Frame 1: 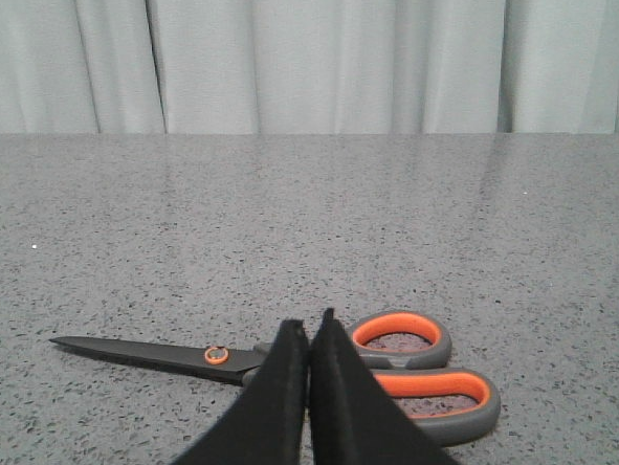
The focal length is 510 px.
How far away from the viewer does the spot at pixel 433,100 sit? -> 60.0 centimeters
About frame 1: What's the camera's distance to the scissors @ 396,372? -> 22.9 centimeters
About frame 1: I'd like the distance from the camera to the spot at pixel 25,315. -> 27.3 centimeters
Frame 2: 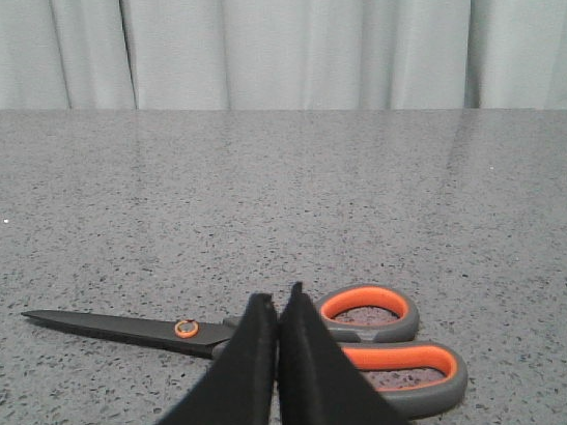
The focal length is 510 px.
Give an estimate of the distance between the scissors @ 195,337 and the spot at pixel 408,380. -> 9.5 centimeters
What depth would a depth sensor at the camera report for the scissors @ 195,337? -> 23.2 centimeters
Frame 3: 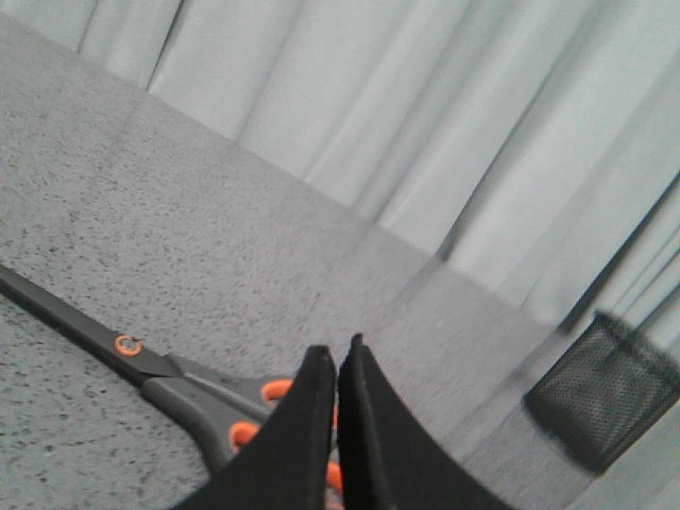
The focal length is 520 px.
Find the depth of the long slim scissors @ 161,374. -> 21.9 centimeters
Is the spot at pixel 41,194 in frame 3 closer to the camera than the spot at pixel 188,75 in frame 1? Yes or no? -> yes
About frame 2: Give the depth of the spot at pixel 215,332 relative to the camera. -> 23.5 centimeters
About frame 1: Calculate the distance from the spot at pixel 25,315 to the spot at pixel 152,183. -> 19.2 centimeters
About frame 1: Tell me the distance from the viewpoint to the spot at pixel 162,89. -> 56.6 centimeters
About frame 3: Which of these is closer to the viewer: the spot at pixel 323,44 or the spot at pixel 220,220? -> the spot at pixel 220,220
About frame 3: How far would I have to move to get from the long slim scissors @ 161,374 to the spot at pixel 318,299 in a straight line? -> 17.2 centimeters
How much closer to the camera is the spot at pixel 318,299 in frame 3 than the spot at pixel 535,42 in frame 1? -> 19.9 centimeters
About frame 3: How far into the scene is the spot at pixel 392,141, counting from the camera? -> 61.5 centimeters
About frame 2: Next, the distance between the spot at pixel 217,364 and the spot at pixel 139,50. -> 52.8 centimeters
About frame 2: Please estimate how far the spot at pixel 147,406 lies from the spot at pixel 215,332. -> 4.2 centimeters
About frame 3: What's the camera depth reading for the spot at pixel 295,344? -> 31.1 centimeters
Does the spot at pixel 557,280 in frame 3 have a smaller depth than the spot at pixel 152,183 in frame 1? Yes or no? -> no
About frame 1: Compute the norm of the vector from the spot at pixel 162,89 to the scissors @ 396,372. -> 44.9 centimeters
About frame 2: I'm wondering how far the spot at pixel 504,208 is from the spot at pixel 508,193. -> 3.1 centimeters
